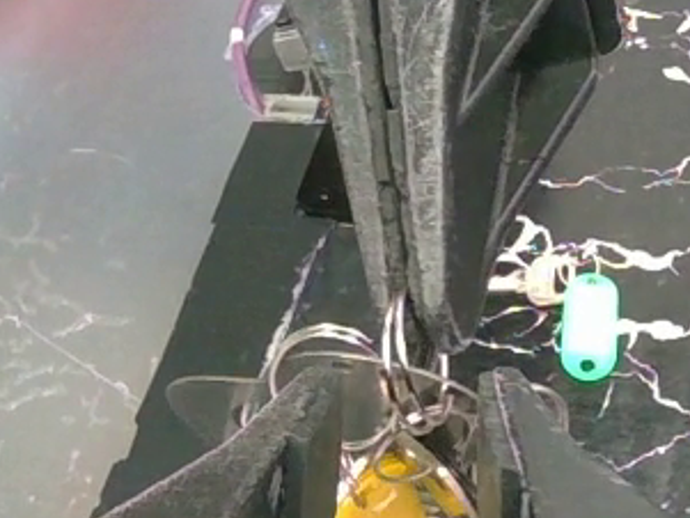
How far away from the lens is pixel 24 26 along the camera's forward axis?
64.1 centimetres

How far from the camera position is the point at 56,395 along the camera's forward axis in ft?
1.54

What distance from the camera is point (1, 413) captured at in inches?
18.68

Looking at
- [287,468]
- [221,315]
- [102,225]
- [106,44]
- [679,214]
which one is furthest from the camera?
[106,44]

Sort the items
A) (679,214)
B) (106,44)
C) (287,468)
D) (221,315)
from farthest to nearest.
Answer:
1. (106,44)
2. (221,315)
3. (679,214)
4. (287,468)

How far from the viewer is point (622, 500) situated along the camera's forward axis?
0.09 metres

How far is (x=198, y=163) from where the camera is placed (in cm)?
52.4

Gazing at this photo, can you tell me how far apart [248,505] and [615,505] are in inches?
1.30

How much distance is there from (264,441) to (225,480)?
0.044ft

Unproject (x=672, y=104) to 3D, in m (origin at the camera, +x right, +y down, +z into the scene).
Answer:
(0.153, -0.072, 0.450)

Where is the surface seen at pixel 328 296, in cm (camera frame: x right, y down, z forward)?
(-0.6, 1.7, 45.2)

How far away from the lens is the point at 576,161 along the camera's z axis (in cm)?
45.0

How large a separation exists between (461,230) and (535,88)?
0.05 m

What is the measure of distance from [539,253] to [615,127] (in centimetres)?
7.6

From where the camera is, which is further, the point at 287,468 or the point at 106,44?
the point at 106,44

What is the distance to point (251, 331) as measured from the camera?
455mm

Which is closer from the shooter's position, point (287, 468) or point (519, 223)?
point (287, 468)

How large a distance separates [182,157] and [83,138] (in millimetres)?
69

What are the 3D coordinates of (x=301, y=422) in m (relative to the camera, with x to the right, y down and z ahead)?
(-0.005, 0.019, 0.119)

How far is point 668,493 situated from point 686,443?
2.1 cm

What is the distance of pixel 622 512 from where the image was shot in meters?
0.09

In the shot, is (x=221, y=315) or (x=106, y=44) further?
(x=106, y=44)

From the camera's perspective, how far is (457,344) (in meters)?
0.15
